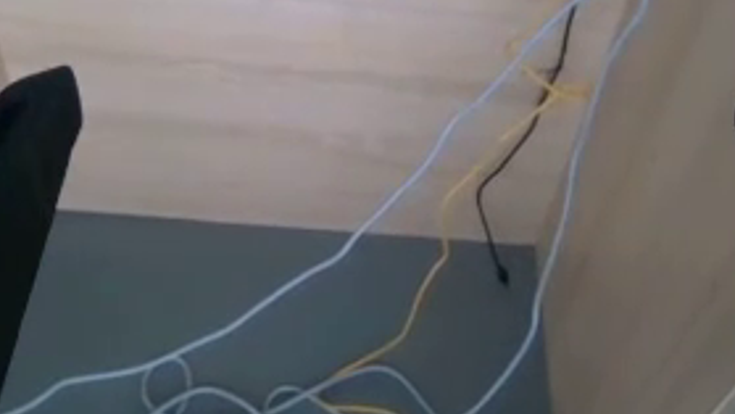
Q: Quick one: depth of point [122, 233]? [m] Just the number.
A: 1.26
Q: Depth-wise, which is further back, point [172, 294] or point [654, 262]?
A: point [172, 294]
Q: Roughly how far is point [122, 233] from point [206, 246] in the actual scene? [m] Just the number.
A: 0.12
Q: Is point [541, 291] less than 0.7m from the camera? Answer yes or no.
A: no
